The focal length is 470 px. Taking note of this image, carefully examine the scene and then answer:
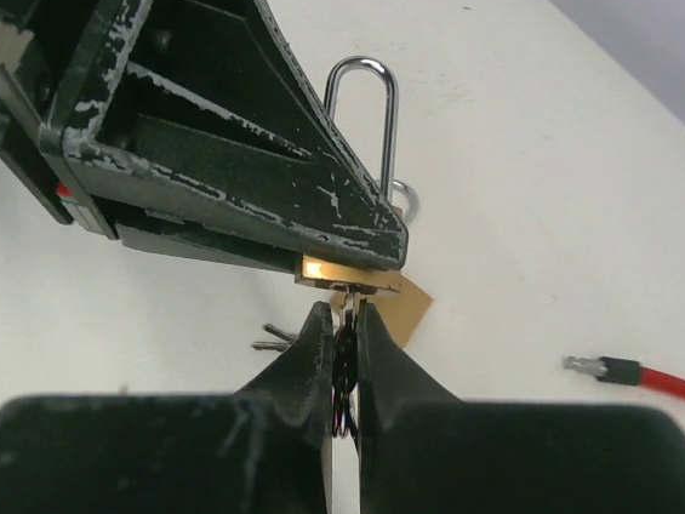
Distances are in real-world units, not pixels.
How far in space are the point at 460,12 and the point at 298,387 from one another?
56.4 cm

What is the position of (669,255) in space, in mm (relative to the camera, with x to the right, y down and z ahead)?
(279, -2, 393)

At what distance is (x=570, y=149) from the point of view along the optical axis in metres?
0.442

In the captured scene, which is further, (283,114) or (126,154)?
(283,114)

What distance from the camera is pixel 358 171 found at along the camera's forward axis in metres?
0.128

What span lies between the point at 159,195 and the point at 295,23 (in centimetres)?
43.0

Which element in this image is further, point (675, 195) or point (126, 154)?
point (675, 195)

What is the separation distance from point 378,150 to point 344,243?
0.294m

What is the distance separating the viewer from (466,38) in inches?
20.11

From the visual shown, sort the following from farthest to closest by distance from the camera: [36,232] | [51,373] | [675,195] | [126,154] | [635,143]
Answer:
[635,143] > [675,195] > [36,232] > [51,373] > [126,154]

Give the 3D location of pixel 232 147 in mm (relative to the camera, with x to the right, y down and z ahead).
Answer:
(-28, -27, 119)

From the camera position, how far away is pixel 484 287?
34.6cm

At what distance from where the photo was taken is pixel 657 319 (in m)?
0.355

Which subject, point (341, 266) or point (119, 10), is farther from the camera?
point (341, 266)

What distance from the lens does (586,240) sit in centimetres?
38.6

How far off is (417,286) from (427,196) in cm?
9.5

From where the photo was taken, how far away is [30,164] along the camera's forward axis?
0.109 metres

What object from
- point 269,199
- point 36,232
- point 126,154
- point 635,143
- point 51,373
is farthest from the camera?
point 635,143

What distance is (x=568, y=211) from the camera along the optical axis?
40.0 cm

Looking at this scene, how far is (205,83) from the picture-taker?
0.397ft

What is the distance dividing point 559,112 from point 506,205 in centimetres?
15.3

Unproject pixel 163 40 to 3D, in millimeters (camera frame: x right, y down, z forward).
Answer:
(-44, -54, 117)

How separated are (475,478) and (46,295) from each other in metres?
0.326
